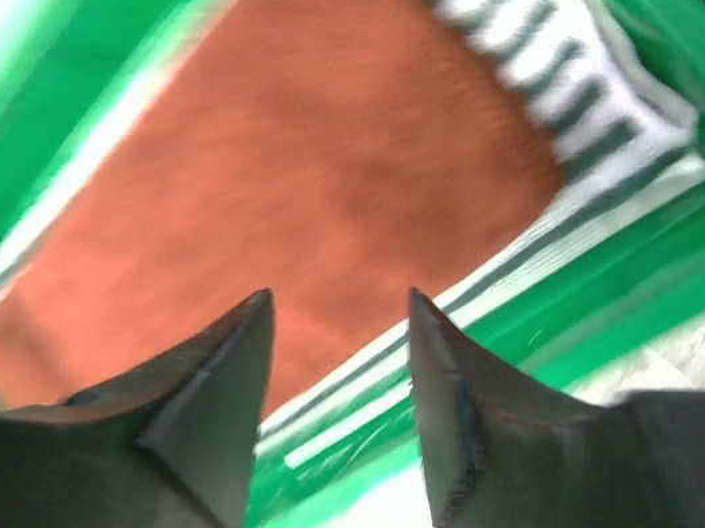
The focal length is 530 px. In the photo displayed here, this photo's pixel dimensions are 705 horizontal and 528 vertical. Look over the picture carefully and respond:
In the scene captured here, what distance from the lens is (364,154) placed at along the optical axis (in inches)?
7.94

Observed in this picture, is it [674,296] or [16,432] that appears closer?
[16,432]

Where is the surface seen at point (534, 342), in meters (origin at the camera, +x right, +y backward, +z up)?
(0.076, -0.221, -0.033)

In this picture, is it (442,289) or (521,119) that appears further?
(442,289)

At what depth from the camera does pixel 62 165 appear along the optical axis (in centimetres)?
29.3

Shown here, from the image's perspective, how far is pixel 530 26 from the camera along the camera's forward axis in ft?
0.57

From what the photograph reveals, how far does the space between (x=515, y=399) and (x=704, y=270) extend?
107mm

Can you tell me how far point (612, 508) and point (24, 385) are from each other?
0.32 metres

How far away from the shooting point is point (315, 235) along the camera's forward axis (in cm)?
21.5

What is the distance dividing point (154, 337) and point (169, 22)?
154 mm

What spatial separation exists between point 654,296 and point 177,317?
7.75 inches

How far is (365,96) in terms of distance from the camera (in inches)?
7.80

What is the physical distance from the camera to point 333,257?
214mm

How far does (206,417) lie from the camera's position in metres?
0.09

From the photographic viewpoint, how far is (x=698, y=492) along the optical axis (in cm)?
3.0

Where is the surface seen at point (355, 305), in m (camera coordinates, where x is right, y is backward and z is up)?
(0.001, -0.216, -0.017)

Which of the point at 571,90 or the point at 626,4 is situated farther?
the point at 571,90

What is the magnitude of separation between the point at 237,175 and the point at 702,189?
17.9cm

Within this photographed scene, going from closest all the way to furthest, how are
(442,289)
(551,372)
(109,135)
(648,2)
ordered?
(648,2)
(551,372)
(442,289)
(109,135)

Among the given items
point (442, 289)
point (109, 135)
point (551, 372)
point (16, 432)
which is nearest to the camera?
point (16, 432)

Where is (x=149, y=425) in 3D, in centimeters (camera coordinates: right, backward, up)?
(-2.5, -6.5, -2.0)

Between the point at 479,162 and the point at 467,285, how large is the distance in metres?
0.05

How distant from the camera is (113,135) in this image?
0.25m
